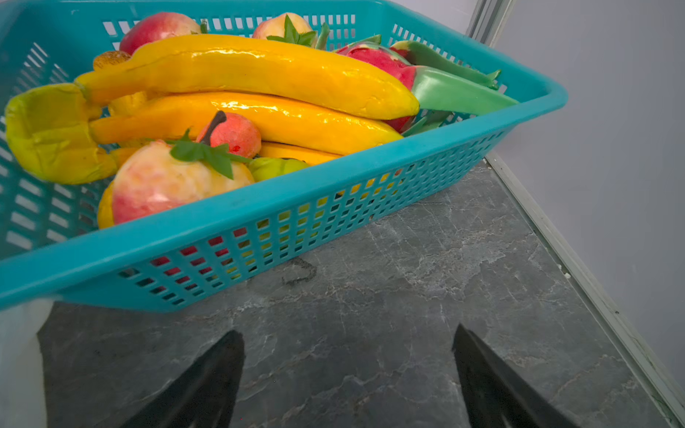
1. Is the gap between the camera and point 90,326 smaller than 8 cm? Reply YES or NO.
NO
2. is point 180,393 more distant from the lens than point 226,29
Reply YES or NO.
NO
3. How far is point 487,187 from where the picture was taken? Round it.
It's about 27 cm away.
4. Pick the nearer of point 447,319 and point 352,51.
Going with point 447,319.
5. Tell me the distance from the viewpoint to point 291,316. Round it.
Depth: 17 cm.
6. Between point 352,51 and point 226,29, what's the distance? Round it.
About 14 cm apart.
